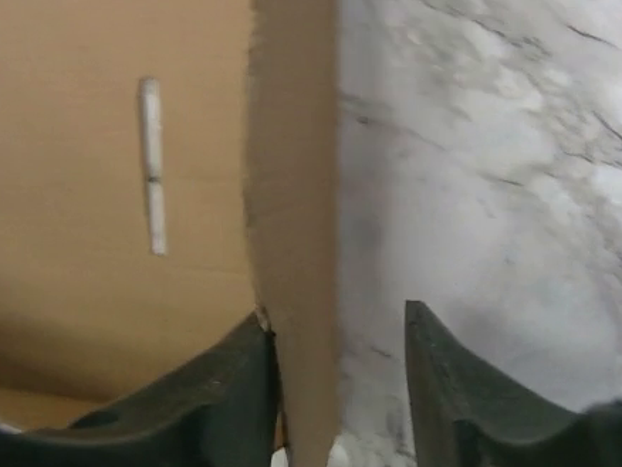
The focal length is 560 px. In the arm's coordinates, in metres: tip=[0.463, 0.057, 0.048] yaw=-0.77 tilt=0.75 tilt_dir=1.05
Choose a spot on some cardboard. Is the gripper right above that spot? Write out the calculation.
Cardboard: pixel (51, 2)
Where the gripper would land: (371, 286)
Offset right in the image ≈ -0.108 m
Offset up in the image ≈ 0.094 m
Image right, in the arm's axes = (cos(yaw), sin(yaw)) = (cos(-0.77), sin(-0.77)) = (0.718, -0.696)
Image up, in the arm's axes = (-sin(yaw), cos(yaw)) = (0.696, 0.718)
Move = offset right · image right + offset up · image up = -0.108 · (0.718, -0.696) + 0.094 · (0.696, 0.718) = (-0.012, 0.143) m
Target = tip + move = (0.463, 0.057) + (-0.012, 0.143) = (0.451, 0.200) m
Distance to move = √((-0.012)² + 0.143²) = 0.144 m
Lined up (within 0.02 m)? 0.144 ≥ 0.02, so no
